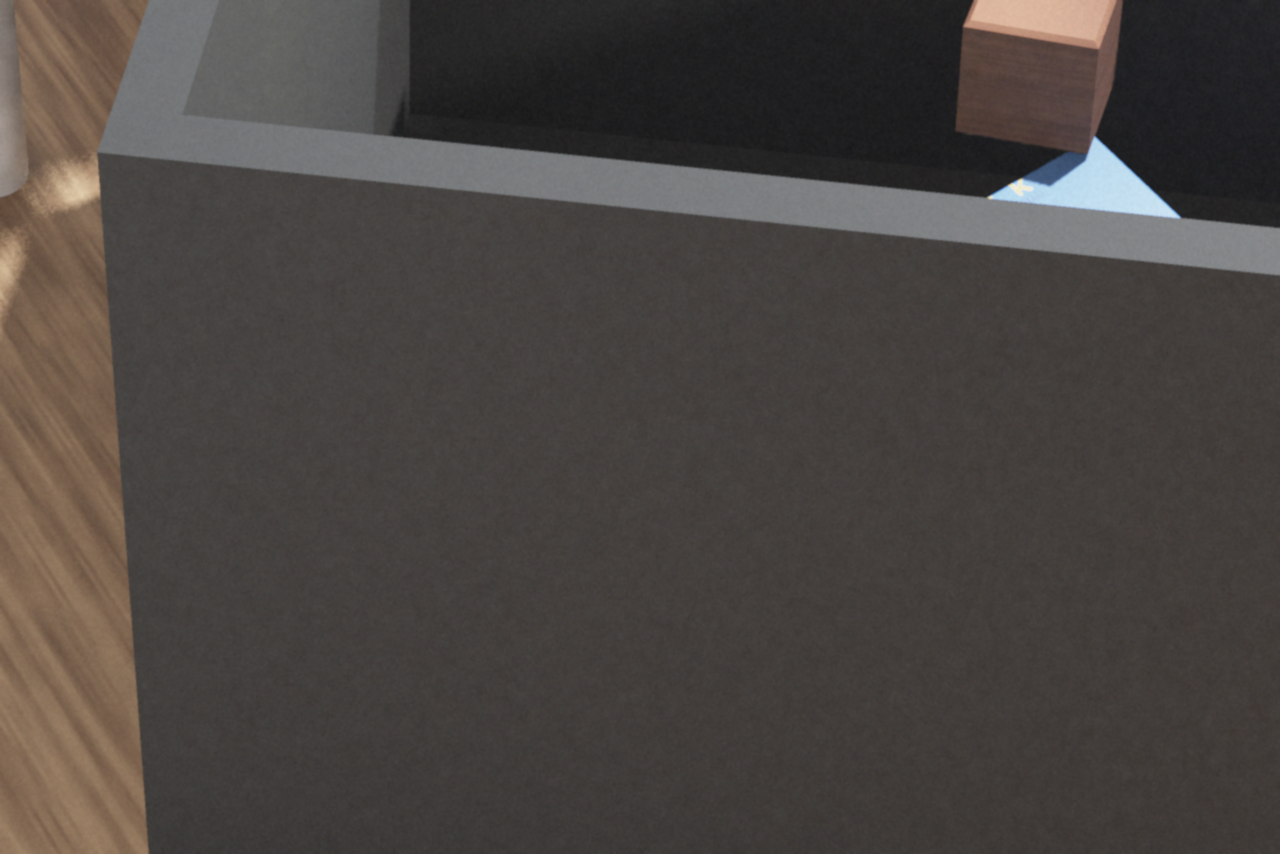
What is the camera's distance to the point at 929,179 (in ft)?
3.612

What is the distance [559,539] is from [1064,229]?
13.0 centimetres

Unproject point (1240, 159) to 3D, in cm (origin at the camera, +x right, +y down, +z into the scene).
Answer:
(16.5, -7.3, 109.0)

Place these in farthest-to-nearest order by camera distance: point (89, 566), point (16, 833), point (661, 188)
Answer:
1. point (89, 566)
2. point (16, 833)
3. point (661, 188)

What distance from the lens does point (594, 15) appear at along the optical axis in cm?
108.2

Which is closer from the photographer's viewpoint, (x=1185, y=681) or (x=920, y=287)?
(x=920, y=287)

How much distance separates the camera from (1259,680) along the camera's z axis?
81.8cm

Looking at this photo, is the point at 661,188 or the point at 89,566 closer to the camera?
the point at 661,188

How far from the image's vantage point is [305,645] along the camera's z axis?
2.772 ft

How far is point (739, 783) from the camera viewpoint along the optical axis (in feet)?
2.817

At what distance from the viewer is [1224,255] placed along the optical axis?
0.748 metres

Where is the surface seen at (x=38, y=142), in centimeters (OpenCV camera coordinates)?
(-16.7, -7.9, 110.3)

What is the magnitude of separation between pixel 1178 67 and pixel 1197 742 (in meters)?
0.290

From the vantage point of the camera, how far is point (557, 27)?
1086mm

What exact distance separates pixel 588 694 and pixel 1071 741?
0.102m

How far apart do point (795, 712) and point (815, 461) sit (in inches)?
2.90

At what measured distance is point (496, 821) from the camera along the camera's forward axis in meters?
0.877

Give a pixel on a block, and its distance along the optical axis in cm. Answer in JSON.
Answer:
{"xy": [1038, 70], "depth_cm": 98.4}
